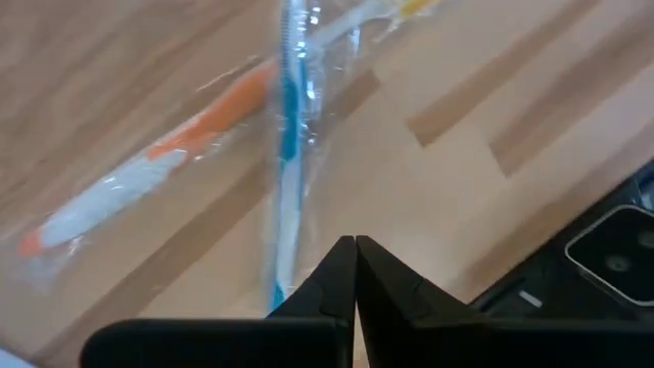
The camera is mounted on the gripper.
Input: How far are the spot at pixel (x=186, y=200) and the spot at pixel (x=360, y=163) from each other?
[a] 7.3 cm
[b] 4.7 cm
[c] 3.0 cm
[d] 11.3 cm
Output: a
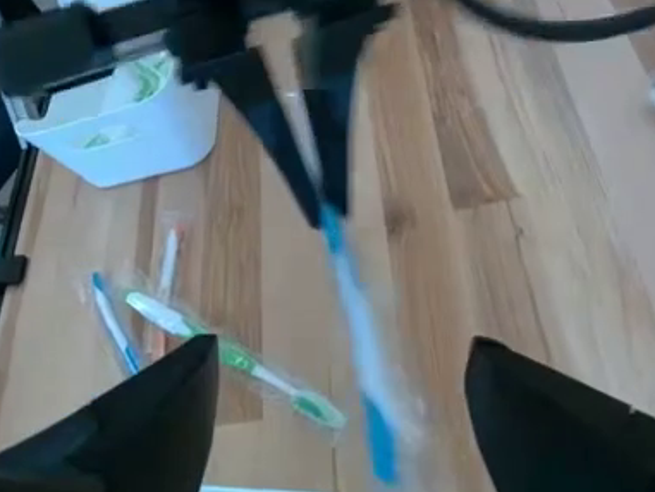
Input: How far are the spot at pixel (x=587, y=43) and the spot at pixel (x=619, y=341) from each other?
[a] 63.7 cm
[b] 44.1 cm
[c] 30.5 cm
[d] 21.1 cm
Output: d
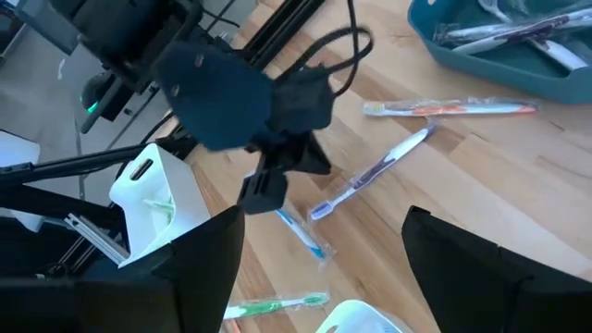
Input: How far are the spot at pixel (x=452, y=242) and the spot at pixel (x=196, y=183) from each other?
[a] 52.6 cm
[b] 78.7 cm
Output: a
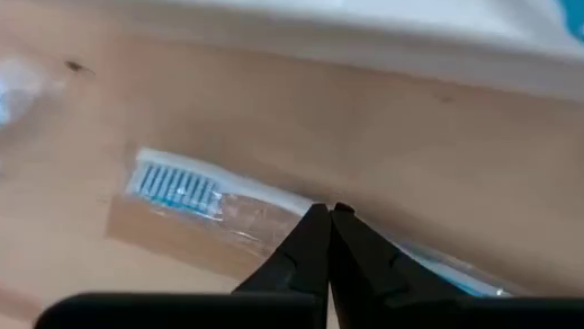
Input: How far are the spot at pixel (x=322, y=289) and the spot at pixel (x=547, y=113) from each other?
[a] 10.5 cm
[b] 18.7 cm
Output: a
